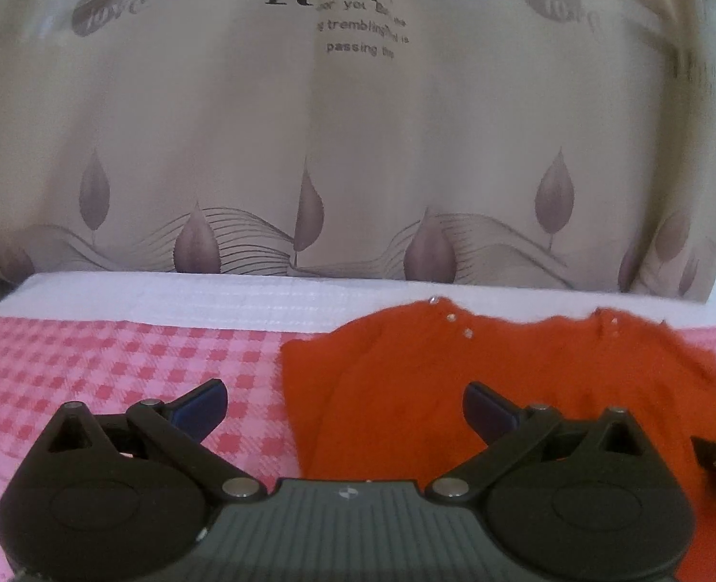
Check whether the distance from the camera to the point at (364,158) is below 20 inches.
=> yes
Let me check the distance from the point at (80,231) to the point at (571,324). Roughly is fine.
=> 22 inches
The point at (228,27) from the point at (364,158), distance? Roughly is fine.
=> 7 inches
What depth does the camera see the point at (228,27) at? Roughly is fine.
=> 10 inches
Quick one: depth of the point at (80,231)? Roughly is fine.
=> 13 inches
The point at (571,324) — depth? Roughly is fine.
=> 12 inches
